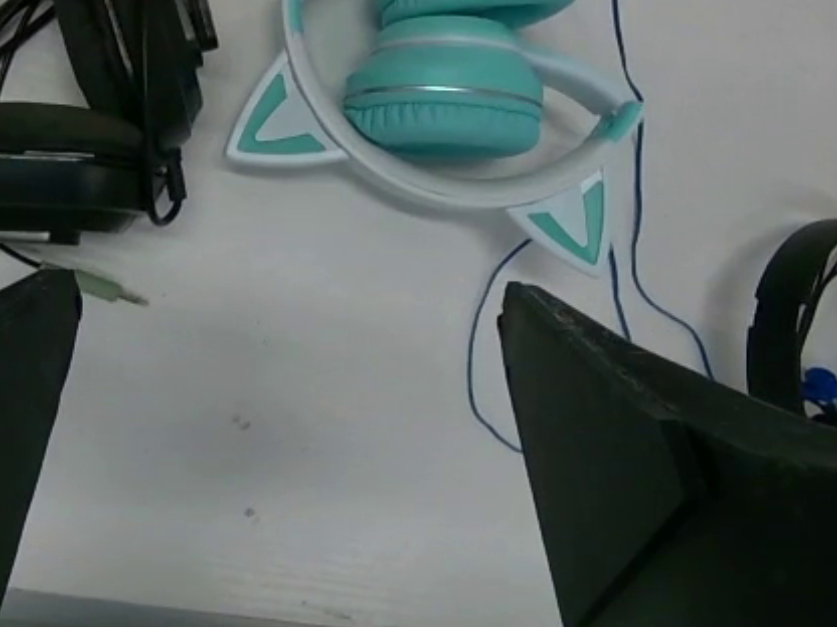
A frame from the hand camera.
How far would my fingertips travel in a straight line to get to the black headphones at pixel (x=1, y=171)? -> 5.8 inches
